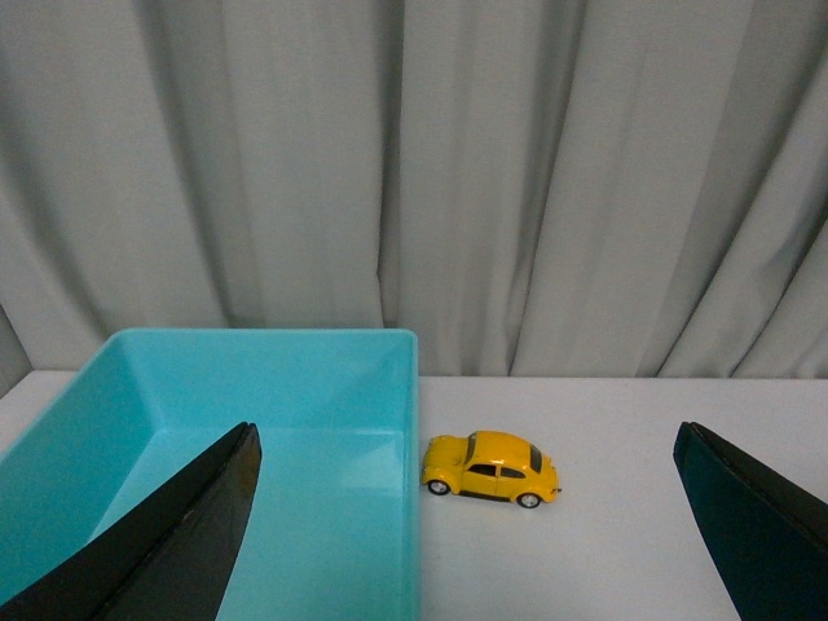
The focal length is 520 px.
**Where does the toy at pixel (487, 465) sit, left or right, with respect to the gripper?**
The side of the gripper that the toy at pixel (487, 465) is on is the right.

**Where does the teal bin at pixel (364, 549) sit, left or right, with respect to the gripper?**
The side of the gripper that the teal bin at pixel (364, 549) is on is the left.

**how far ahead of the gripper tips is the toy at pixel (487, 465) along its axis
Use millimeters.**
The fingertips would draw level with the toy at pixel (487, 465) after a forward move of 202 mm.

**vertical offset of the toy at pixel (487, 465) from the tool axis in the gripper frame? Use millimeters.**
In gripper coordinates, the vertical correction needed to align with the toy at pixel (487, 465) is 219 mm down.

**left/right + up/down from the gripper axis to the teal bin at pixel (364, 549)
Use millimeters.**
The sideways and vertical offset from the gripper's axis to the teal bin at pixel (364, 549) is 43 mm left and 254 mm down.

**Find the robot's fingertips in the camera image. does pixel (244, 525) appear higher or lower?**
Pixel (244, 525) is lower in the camera image.

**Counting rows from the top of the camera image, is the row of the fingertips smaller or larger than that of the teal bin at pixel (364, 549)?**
The row number is smaller for the fingertips.

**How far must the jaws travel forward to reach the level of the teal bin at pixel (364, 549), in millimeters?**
The gripper's remaining advance to be level with the teal bin at pixel (364, 549) is 156 mm.

